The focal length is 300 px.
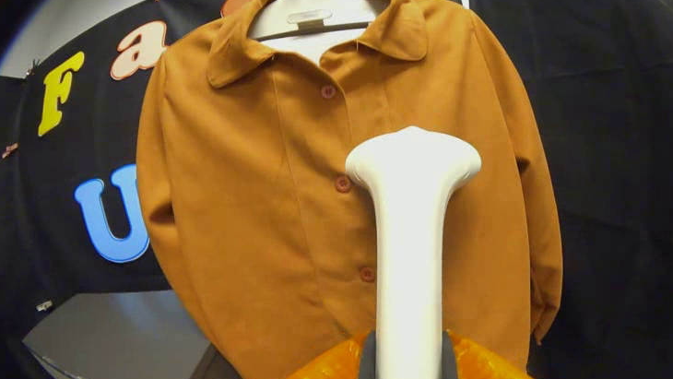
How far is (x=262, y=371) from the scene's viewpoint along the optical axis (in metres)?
0.267

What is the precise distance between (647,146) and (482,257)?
0.450m

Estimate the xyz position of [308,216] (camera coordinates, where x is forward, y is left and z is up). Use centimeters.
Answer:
(27.6, 2.6, -2.7)

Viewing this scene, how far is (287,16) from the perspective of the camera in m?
0.290

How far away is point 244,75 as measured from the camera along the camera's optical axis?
27.3 centimetres

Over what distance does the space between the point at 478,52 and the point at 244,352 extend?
0.457 metres

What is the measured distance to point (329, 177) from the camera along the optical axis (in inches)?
10.79

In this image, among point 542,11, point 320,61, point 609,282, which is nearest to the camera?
point 320,61

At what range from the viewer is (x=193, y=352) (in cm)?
25.8

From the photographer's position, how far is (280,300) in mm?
274

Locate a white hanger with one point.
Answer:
[312, 10]

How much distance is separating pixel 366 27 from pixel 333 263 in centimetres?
27.9

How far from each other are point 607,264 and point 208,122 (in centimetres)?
77.2

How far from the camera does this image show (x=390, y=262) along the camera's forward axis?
0.432ft

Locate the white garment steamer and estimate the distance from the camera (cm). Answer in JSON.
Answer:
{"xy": [411, 248], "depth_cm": 13.1}

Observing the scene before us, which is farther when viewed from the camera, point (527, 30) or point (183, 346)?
point (527, 30)

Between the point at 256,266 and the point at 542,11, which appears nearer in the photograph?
the point at 256,266

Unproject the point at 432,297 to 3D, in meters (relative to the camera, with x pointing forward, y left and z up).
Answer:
(0.119, -0.040, -0.054)

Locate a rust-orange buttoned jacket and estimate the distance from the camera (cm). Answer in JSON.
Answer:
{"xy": [276, 212], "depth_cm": 27.7}

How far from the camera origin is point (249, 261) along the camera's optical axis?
277 mm
